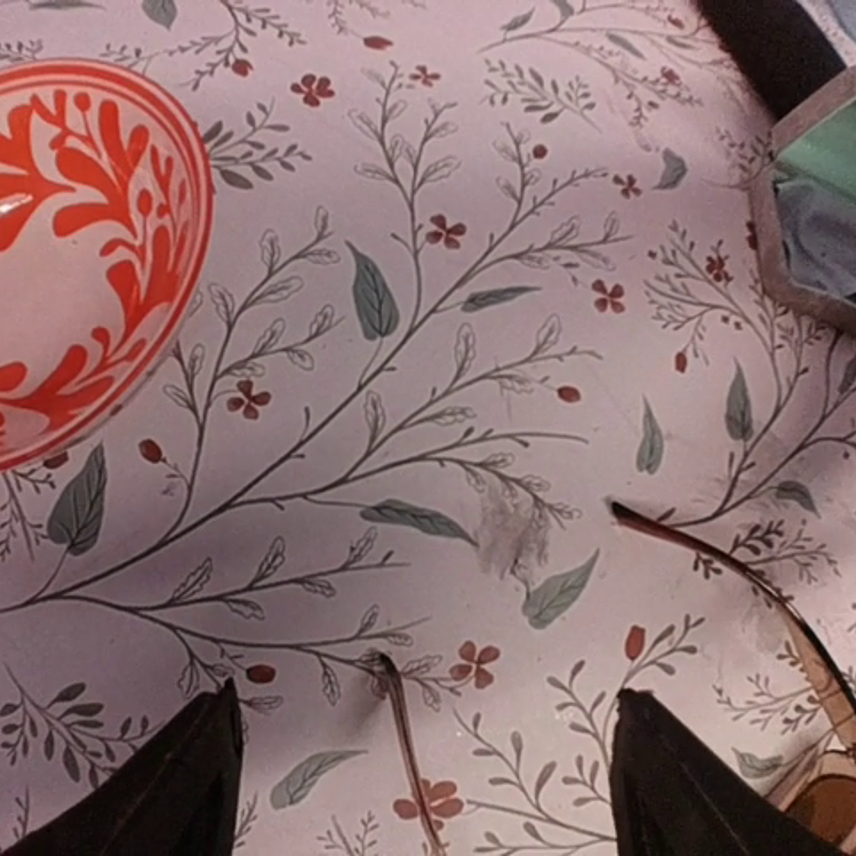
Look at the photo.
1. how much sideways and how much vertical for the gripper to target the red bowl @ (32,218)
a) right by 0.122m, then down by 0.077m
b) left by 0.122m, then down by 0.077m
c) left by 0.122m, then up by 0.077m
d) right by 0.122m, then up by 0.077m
c
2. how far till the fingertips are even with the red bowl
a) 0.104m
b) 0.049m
a
